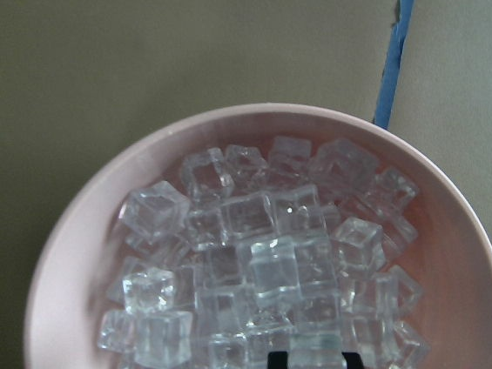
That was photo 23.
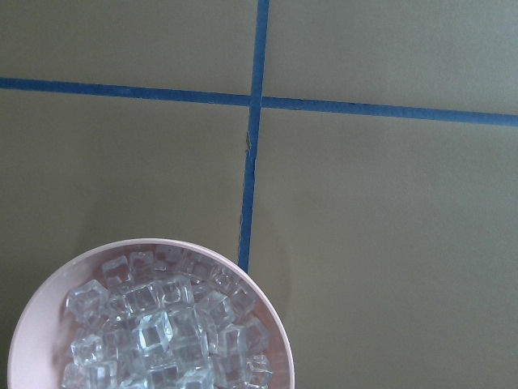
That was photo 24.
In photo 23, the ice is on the left.
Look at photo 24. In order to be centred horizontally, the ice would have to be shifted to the right.
